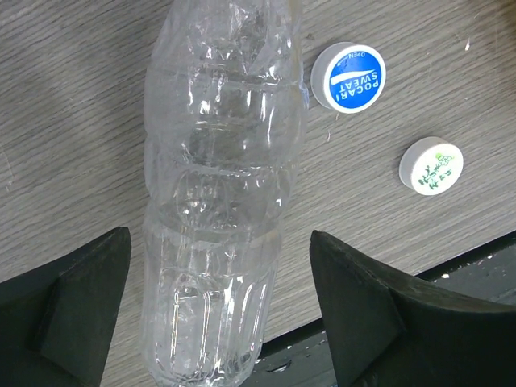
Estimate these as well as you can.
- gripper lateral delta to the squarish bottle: right by 0.4 cm
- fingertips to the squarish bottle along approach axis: 1.0 cm
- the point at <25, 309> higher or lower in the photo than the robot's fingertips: lower
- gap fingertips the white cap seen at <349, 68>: 9.2 cm
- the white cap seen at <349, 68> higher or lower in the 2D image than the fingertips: higher
